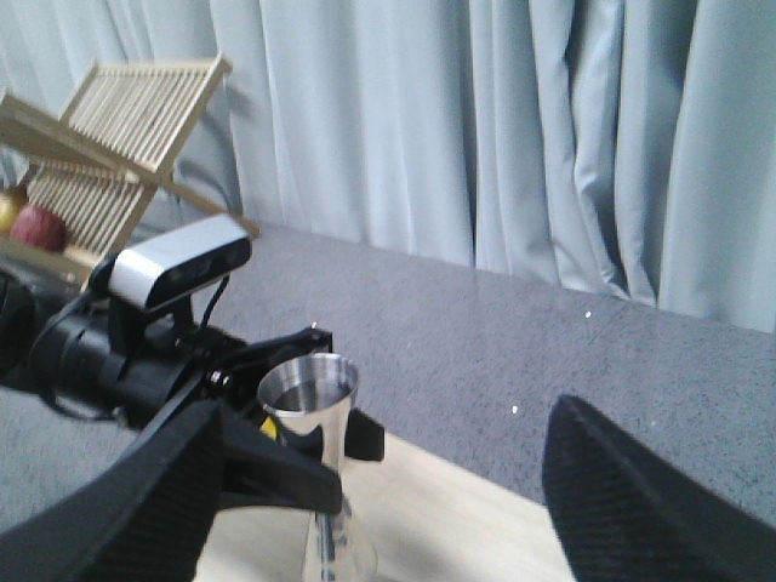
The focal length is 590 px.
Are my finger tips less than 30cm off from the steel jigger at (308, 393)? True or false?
True.
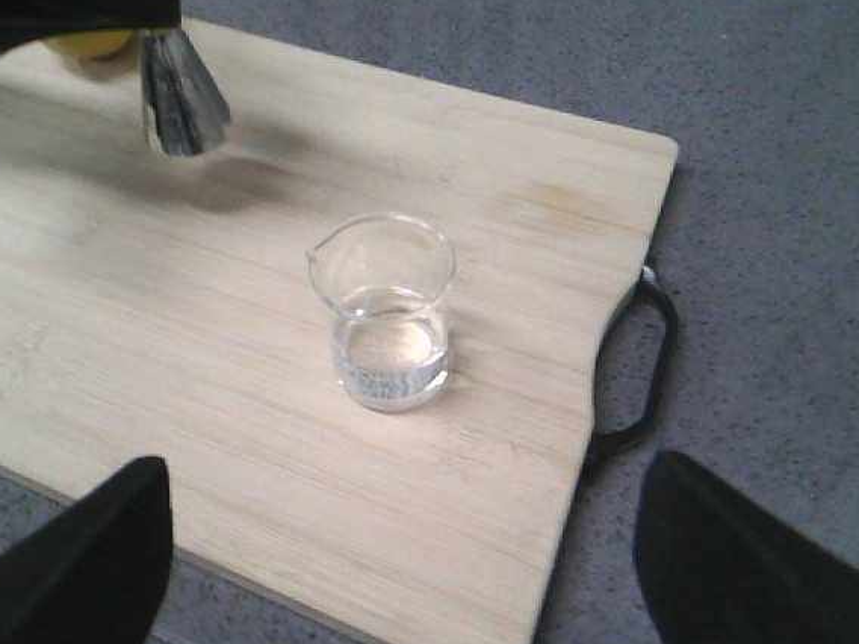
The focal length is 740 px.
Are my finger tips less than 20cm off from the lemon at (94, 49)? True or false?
False.
